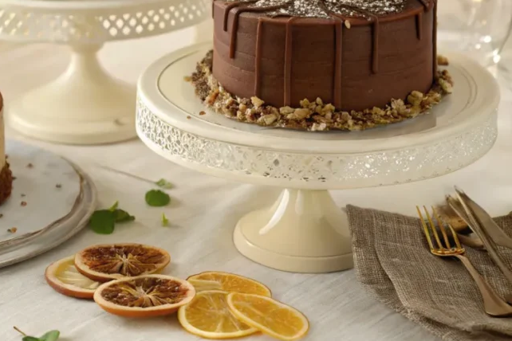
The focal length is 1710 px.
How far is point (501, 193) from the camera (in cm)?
131.9
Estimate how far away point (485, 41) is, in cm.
144.4
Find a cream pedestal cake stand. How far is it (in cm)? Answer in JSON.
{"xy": [310, 158], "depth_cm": 112.7}
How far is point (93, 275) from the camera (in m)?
1.18
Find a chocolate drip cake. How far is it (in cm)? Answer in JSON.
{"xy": [321, 41], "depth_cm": 115.1}
